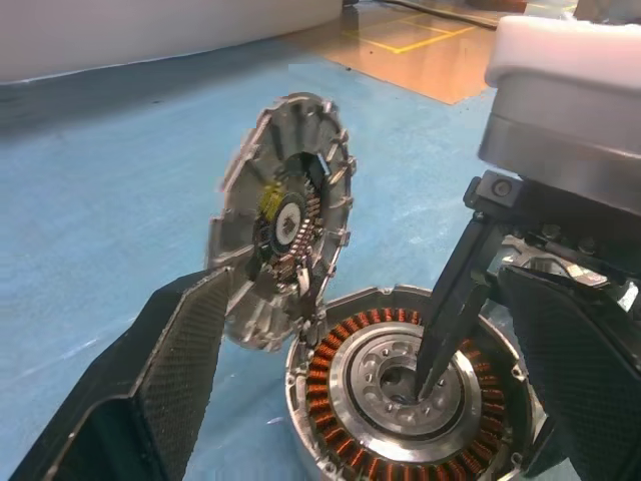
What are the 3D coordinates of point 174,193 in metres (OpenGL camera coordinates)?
(-0.110, 0.038, -0.299)

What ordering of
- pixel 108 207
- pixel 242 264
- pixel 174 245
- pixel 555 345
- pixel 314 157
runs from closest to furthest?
pixel 555 345
pixel 242 264
pixel 314 157
pixel 174 245
pixel 108 207

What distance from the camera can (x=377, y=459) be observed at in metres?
0.134

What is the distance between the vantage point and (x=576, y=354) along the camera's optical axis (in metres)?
0.071

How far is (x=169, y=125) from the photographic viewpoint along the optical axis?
389 millimetres

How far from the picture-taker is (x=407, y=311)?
18.1 centimetres

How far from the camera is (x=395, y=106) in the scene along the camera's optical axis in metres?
0.413

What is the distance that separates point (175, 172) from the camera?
0.322 m

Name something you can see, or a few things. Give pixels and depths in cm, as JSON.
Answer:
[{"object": "lid", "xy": [285, 215], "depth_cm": 13.8}]

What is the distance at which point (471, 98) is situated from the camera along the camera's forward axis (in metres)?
0.427

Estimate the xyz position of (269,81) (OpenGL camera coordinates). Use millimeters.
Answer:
(-60, 199, -479)

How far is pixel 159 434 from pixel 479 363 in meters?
0.133

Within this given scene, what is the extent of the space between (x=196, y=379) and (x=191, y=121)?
0.364m

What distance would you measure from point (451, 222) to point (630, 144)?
19.9cm

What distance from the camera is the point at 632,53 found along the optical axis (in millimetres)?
70

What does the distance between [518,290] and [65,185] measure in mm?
334

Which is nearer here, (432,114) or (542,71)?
(542,71)

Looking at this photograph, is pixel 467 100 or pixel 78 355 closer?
pixel 78 355
